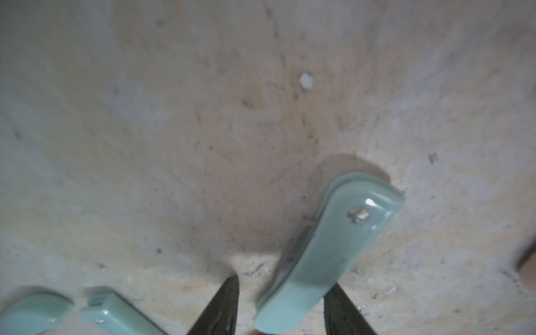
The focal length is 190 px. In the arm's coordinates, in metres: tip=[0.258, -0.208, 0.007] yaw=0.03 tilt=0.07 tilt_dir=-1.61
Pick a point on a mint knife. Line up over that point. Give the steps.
Mint knife: pixel (327, 255)
Going straight down, the gripper lands at: (274, 282)
Error right in the image ≈ 0.020 m
Error up in the image ≈ 0.031 m
Image right, in the arm's axes = (cos(yaw), sin(yaw)) = (cos(0.03), sin(0.03)) = (1.000, 0.030)
Image up, in the arm's axes = (-sin(yaw), cos(yaw)) = (-0.030, 1.000)
Move = error right * image right + error up * image up = 0.020 * (1.000, 0.030) + 0.031 * (-0.030, 1.000) = (0.019, 0.032) m
Goal = tip + move = (0.258, -0.208) + (0.019, 0.032) = (0.277, -0.176) m
Distance to move = sqrt(0.019^2 + 0.032^2) = 0.037 m
Already lined up (within 0.02 m)? 0.037 >= 0.02, so no
